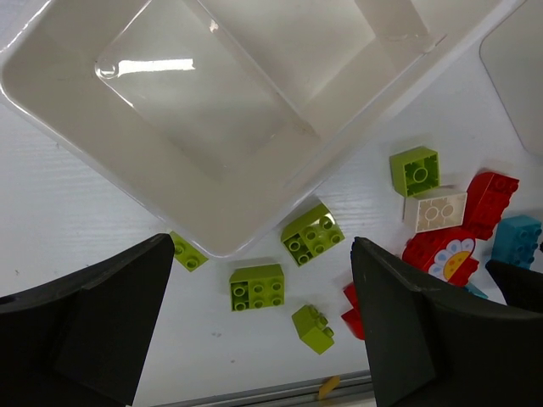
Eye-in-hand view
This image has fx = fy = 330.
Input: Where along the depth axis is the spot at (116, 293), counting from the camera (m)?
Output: 0.097 m
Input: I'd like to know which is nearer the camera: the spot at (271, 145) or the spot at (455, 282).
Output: the spot at (271, 145)
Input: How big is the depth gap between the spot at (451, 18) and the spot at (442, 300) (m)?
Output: 0.102 m
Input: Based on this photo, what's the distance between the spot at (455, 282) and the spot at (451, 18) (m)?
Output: 0.248 m
